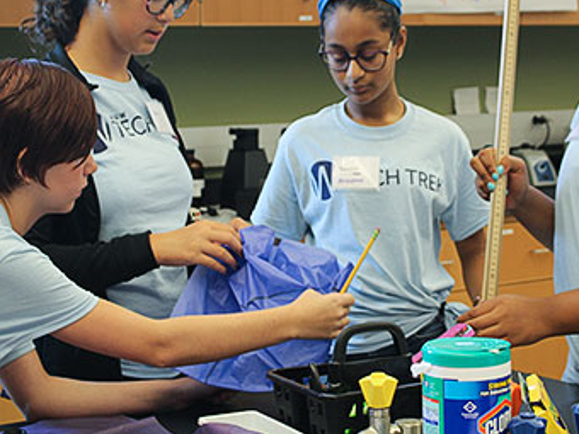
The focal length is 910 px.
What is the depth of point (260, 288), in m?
1.531
